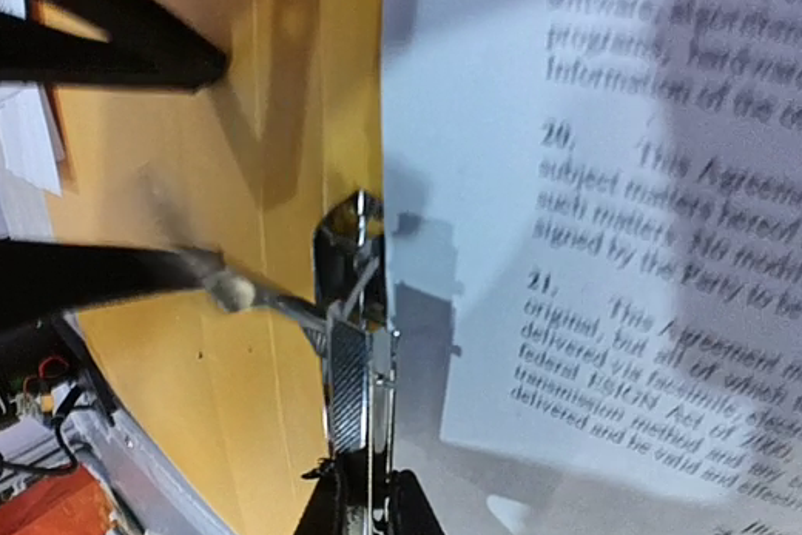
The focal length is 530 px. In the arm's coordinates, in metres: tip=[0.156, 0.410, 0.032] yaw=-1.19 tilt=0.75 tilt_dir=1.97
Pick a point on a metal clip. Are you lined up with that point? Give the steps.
Metal clip: pixel (357, 299)
Where the gripper would land if lowered vertically: (423, 441)
Offset right in the image ≈ -0.009 m
Offset up in the image ≈ 0.038 m
Image right, in the arm's axes = (cos(yaw), sin(yaw)) = (cos(-1.19), sin(-1.19)) = (0.372, -0.928)
Image up, in the arm's axes = (-sin(yaw), cos(yaw)) = (0.928, 0.372)
Move = offset right × image right + offset up × image up = -0.009 × (0.372, -0.928) + 0.038 × (0.928, 0.372) = (0.032, 0.022) m
New position = tip + move = (0.156, 0.410) + (0.032, 0.022) = (0.188, 0.432) m
Length of the move = √(0.032² + 0.022²) = 0.039 m
Lined up (within 0.02 m)? 0.039 ≥ 0.02, so no
